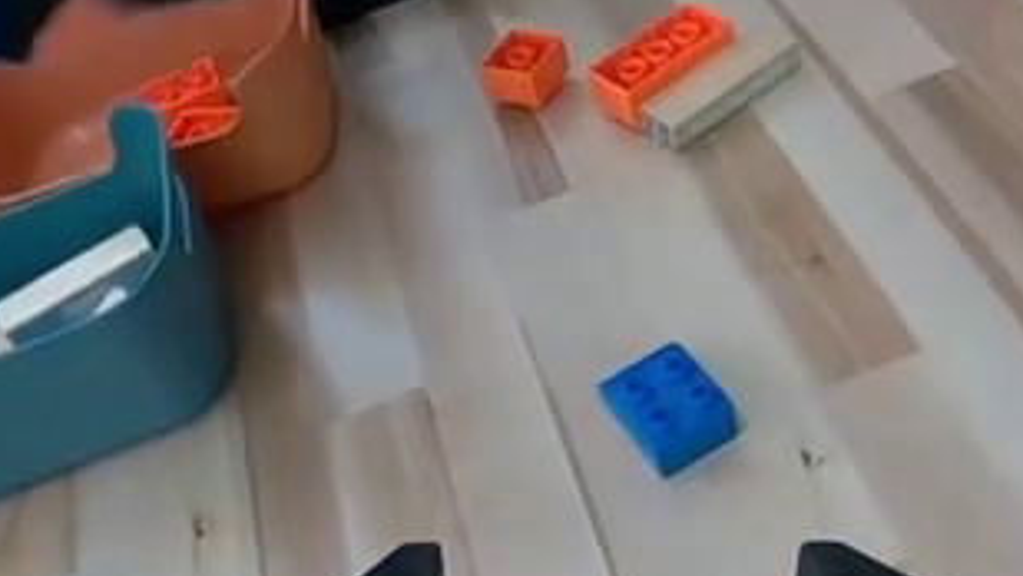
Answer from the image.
> Is the blue block at (667, 402)'s width under 0.71 inches?
no
